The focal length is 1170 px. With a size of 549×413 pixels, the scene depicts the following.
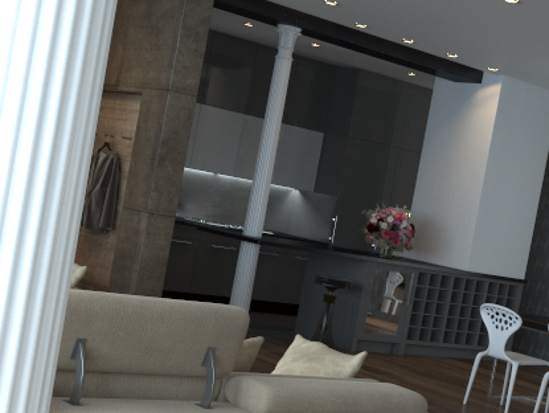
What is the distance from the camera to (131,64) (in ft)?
33.5

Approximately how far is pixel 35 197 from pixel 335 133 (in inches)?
501

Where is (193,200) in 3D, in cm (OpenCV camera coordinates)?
(-91, -6, 1359)

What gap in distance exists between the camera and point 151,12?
10.1 metres

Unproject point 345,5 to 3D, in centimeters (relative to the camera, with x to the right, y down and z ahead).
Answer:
(60, -166, 979)

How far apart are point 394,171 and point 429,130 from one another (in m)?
1.64

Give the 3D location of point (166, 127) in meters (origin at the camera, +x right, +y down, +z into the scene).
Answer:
(-0.87, -0.63, 9.70)

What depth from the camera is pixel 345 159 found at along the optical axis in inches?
545

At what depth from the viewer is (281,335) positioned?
1158cm

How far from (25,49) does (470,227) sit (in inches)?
433

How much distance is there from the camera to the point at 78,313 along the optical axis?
3.75m

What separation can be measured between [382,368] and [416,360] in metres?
1.10

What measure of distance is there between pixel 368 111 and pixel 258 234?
11.8 feet

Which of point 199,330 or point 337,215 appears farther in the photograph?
point 337,215

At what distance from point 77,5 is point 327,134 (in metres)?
12.8

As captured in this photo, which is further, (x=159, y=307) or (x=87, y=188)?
(x=87, y=188)

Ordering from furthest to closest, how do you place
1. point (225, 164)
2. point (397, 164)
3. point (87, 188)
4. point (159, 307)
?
point (397, 164) → point (225, 164) → point (87, 188) → point (159, 307)

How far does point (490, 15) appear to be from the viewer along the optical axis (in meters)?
8.91

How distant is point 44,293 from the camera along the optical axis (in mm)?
1365

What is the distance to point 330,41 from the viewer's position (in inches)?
447

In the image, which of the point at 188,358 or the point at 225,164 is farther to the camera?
the point at 225,164

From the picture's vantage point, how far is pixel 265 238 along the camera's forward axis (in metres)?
10.9

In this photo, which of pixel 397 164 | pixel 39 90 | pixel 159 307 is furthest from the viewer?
pixel 397 164
